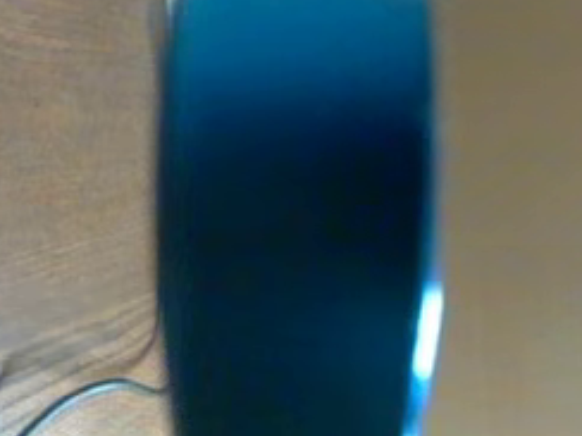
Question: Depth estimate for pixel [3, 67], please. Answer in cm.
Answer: 38.2 centimetres.

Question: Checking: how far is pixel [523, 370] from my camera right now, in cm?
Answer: It's roughly 86.2 centimetres from the lens.

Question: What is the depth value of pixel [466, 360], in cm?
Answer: About 87.6 centimetres.

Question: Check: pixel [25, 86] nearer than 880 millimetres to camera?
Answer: Yes

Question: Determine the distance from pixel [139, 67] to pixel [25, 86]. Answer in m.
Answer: roughly 0.136 metres

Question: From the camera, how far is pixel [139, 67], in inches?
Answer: 20.6 inches.

